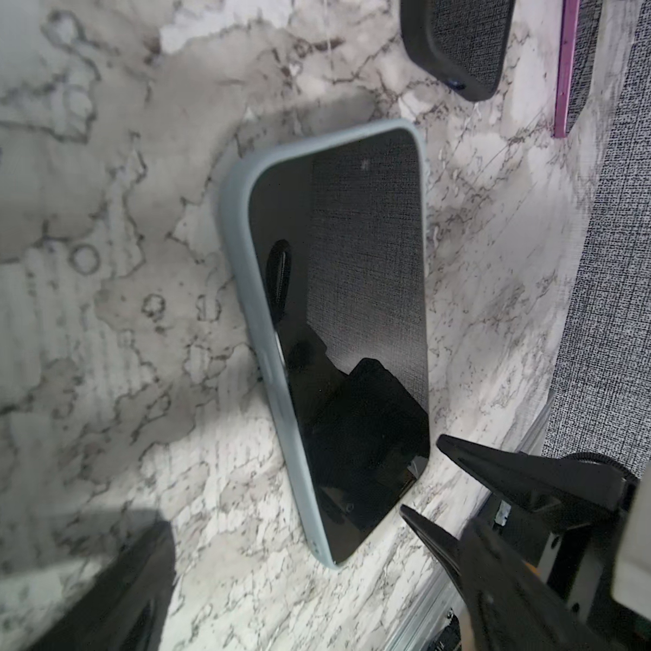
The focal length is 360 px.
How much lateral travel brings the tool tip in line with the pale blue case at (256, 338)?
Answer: Centering the tool tip on the pale blue case at (256, 338) calls for a sideways translation of 14 mm left.
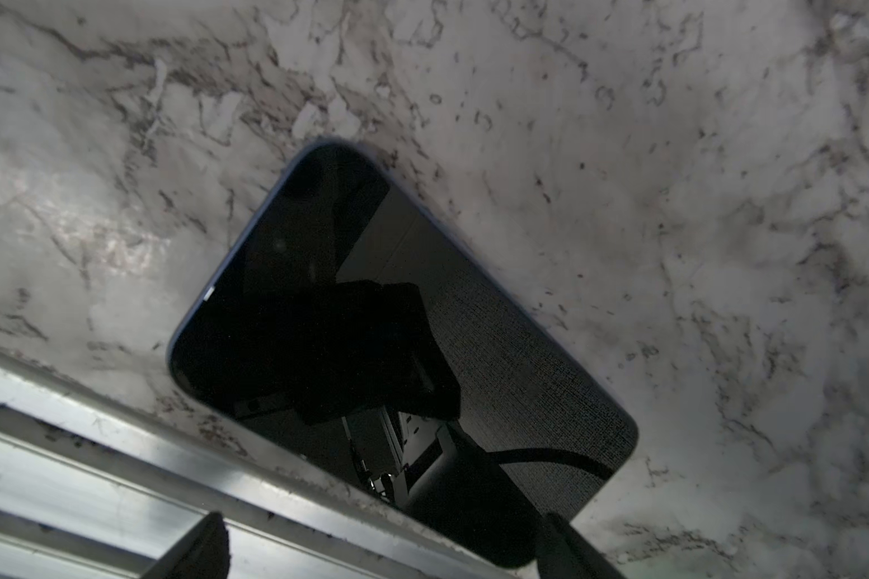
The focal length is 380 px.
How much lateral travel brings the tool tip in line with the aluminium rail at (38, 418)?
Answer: Centering the tool tip on the aluminium rail at (38, 418) calls for a sideways translation of 91 mm left.
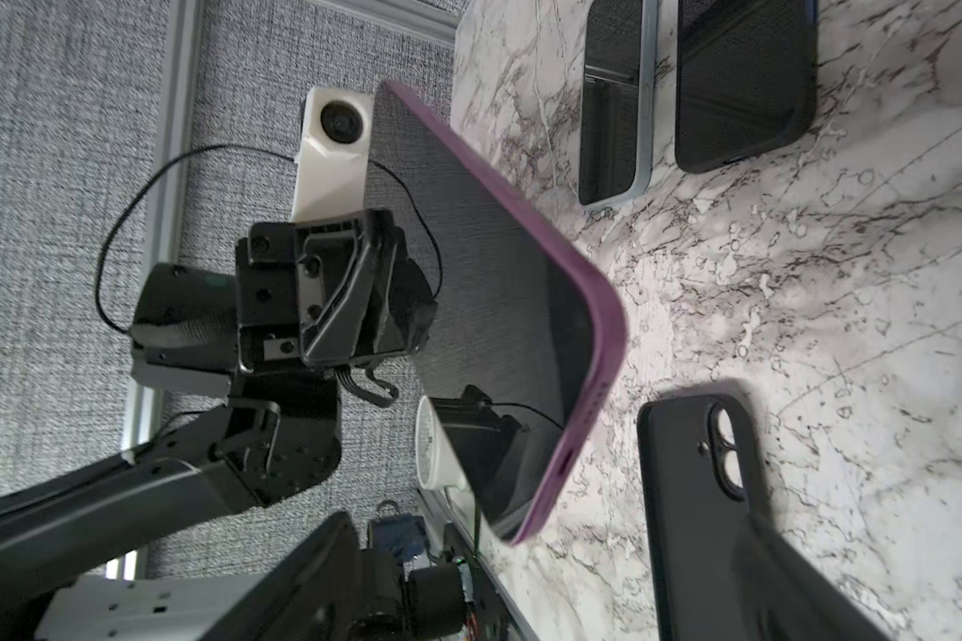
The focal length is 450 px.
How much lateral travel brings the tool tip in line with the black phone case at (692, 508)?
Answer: Centering the tool tip on the black phone case at (692, 508) calls for a sideways translation of 76 mm right.
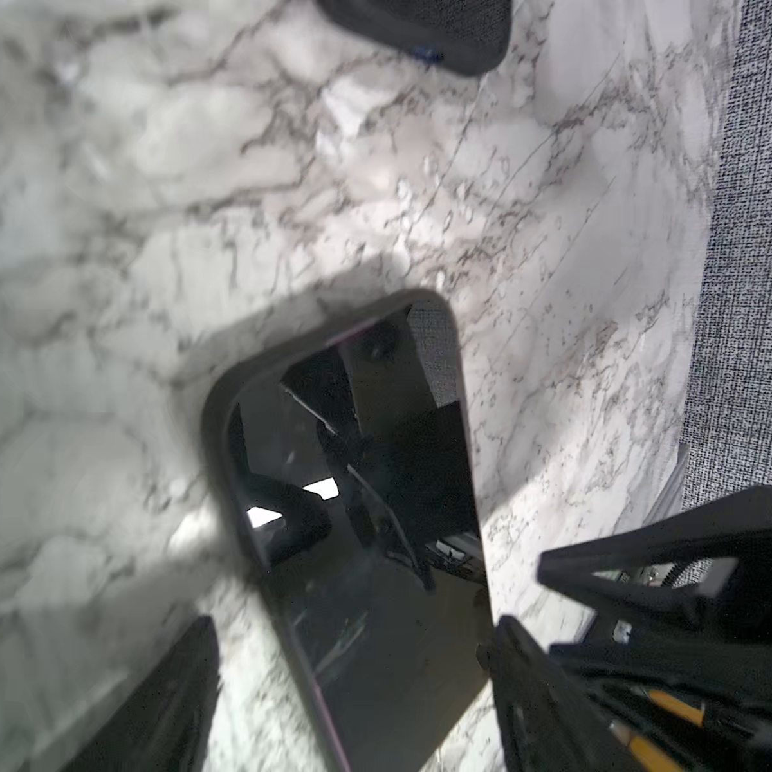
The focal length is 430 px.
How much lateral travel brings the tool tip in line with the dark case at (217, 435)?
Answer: Centering the tool tip on the dark case at (217, 435) calls for a sideways translation of 24 mm left.
